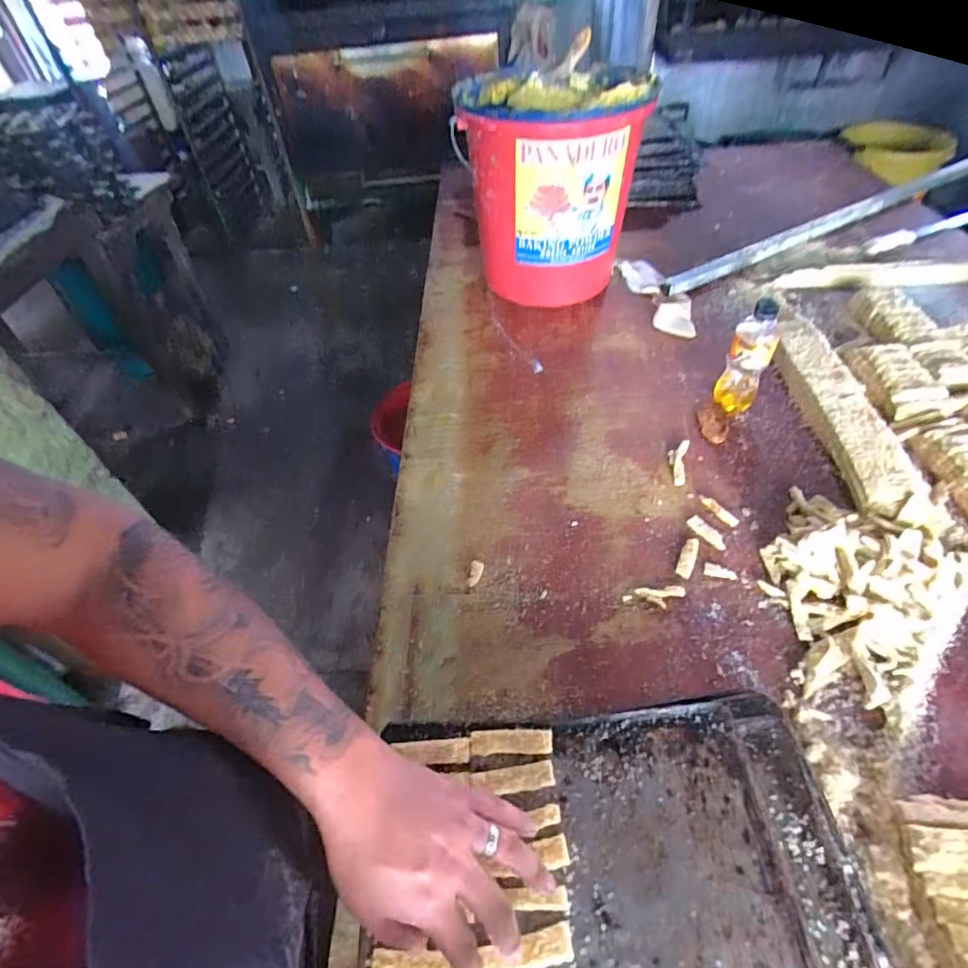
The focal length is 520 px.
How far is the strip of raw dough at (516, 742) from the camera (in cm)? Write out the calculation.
Endpoints: (468, 743), (552, 741)
Actual size ~ 7.6 cm
Apparent size = sqrt((552 - 468)**2 + (743 - 741)**2) = 84 px
Distance = focal length * actual size / apparent size = 520 * 7.6 / 84 = 47.0 cm
